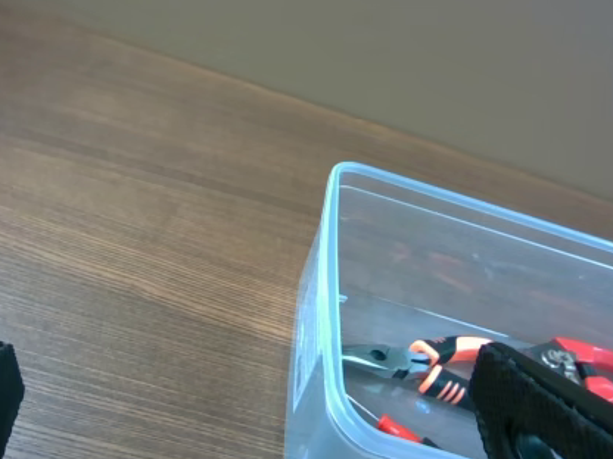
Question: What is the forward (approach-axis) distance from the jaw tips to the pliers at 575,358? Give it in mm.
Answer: 175 millimeters

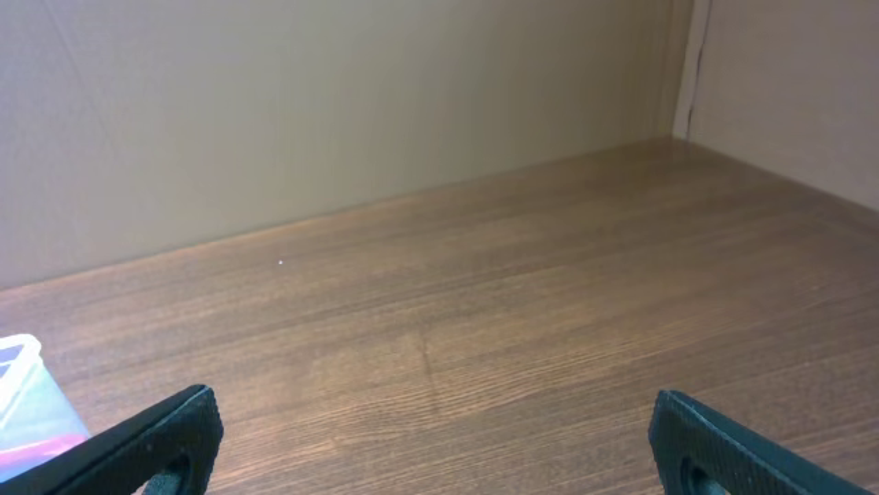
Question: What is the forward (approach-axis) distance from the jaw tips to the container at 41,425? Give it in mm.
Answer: 133 millimeters

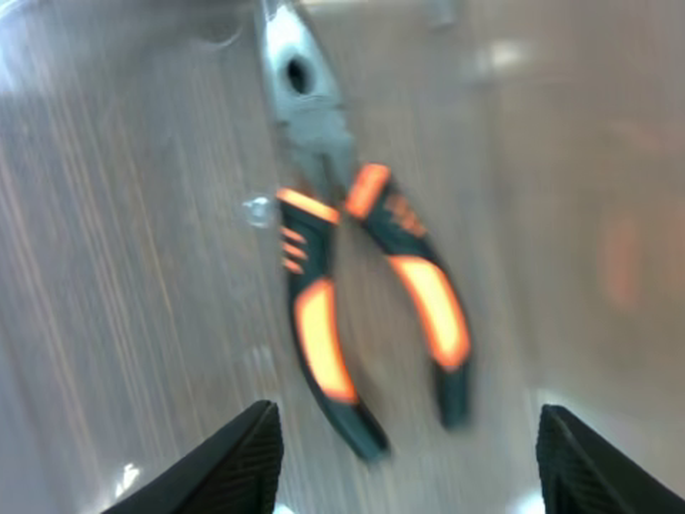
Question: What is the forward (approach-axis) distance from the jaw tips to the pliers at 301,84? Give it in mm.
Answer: 82 millimeters

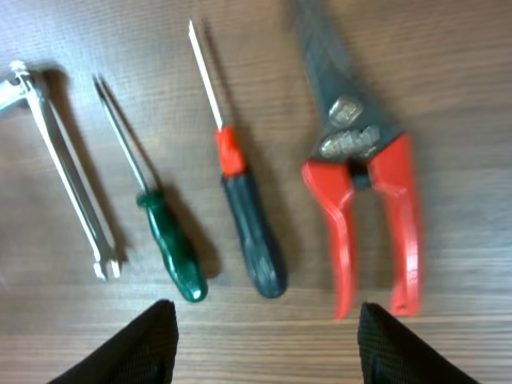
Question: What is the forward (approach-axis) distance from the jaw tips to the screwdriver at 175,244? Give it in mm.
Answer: 93 millimeters

